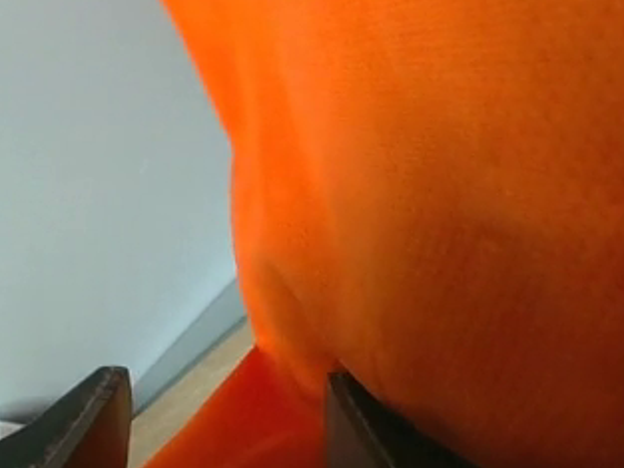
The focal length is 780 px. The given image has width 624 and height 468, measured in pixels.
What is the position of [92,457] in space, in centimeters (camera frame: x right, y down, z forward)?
(-2.9, 2.9, 9.8)

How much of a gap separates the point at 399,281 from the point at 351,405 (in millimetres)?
20

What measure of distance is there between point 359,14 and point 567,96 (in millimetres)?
35

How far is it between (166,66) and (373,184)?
0.356 ft

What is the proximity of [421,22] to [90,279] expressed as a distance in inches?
11.58

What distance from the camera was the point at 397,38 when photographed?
111 millimetres

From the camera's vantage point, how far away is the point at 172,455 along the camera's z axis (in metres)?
0.16

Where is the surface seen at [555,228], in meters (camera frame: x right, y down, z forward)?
(0.029, -0.001, 0.098)

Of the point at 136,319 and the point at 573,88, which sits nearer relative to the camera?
the point at 573,88

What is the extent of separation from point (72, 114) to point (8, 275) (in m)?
0.15

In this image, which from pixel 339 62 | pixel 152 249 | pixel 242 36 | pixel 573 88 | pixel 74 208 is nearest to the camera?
pixel 573 88

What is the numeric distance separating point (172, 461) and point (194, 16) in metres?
0.09

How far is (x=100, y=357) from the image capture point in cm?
53.9

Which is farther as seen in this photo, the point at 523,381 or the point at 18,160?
the point at 18,160

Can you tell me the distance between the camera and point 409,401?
0.12 metres

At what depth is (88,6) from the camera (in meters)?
0.18

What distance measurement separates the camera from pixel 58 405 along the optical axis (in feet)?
0.36

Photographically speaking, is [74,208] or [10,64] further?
[74,208]

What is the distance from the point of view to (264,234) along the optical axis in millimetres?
150

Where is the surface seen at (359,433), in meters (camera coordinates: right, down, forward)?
(0.006, 0.027, 0.104)

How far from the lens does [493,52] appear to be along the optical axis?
0.10 meters

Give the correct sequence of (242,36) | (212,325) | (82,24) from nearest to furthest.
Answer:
(242,36) → (82,24) → (212,325)

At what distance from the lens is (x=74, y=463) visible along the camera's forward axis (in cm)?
9.0
